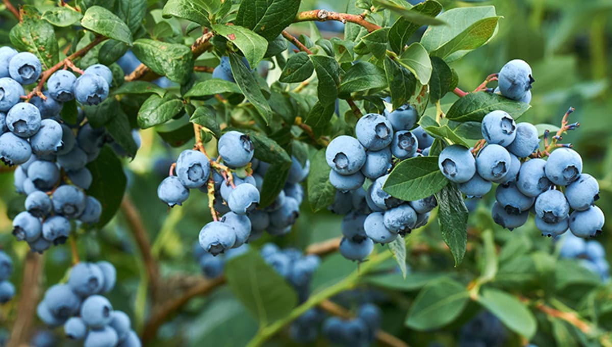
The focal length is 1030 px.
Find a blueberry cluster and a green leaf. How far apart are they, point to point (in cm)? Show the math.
Blueberry cluster: pixel (375, 168), depth ≈ 42.0 cm
Green leaf: pixel (483, 107), depth ≈ 42.3 cm
Offset across the image ≈ 5.1 cm
Depth offset = 42.3 − 42.0 = 0.3 cm
Distance = √(offset across the image² + depth offset²) = √(5.1² + 0.3²) = 5.1 cm
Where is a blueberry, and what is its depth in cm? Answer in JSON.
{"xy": [345, 155], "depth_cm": 41.5}
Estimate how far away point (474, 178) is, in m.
0.409
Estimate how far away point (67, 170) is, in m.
0.494
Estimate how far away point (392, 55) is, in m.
0.424
